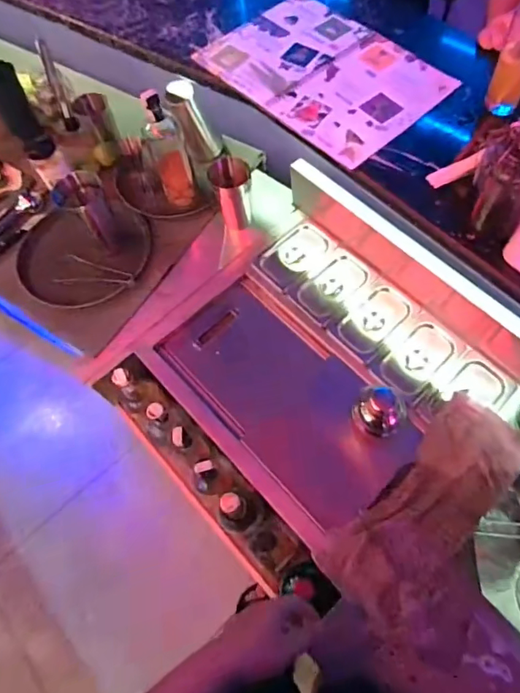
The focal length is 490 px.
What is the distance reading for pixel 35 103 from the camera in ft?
3.87

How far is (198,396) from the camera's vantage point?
0.96 metres

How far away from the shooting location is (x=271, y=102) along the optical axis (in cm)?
83.3

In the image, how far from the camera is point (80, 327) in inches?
40.23

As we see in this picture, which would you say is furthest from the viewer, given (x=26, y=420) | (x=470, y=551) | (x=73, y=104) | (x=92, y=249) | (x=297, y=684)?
(x=26, y=420)

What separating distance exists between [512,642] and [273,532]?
0.41 m

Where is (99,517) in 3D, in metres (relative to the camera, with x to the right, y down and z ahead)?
(-0.515, 0.552, 1.724)

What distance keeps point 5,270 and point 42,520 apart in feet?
3.45

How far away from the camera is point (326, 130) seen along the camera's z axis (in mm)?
802

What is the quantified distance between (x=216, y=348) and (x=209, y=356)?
0.88 inches

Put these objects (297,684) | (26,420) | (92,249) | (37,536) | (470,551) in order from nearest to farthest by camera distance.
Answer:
(297,684), (470,551), (92,249), (37,536), (26,420)

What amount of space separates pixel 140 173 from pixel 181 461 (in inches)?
25.47

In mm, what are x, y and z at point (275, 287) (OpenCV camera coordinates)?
(37, -130, 1028)

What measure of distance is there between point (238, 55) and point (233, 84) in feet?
0.27

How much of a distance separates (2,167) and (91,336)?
0.54m

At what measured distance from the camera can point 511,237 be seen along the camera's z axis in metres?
0.64

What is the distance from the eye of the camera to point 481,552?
3.652 ft

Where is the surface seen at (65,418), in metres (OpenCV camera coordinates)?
(-0.715, 0.256, 1.941)

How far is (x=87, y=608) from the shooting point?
1641 millimetres

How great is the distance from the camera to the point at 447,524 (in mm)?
801

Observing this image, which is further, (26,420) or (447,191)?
(26,420)

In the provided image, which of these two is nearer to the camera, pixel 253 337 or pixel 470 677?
pixel 470 677

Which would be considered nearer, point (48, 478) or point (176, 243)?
point (176, 243)
